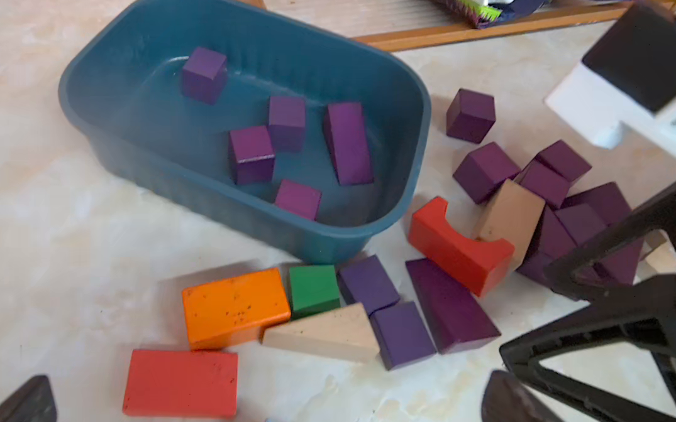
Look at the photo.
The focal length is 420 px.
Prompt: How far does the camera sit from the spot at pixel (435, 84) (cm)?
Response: The spot at pixel (435, 84) sits about 41.6 cm away.

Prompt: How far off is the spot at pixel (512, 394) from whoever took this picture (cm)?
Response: It's roughly 9.7 cm from the lens.

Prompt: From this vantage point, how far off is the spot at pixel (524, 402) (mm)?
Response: The camera is 93 mm from the spot at pixel (524, 402).

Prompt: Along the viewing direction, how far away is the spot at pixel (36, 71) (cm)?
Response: It's 32.4 cm away.

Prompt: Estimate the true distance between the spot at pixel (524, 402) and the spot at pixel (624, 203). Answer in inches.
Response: They're about 12.2 in apart.

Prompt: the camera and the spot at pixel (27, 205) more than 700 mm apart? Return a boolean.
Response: false

